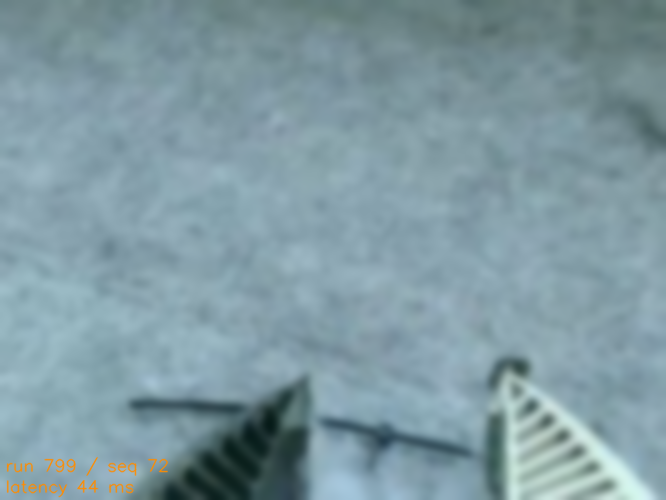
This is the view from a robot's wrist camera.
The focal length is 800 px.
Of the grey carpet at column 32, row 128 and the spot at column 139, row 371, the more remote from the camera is the grey carpet at column 32, row 128.
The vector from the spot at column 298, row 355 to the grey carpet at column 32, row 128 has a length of 14.6 centimetres.
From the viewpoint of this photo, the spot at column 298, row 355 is 23.6 centimetres away.
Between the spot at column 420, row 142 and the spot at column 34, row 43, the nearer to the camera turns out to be the spot at column 420, row 142.
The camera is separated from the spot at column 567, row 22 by 29.0 centimetres.
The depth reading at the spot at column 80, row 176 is 28.9 centimetres.
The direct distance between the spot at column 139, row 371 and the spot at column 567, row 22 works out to 19.1 centimetres.
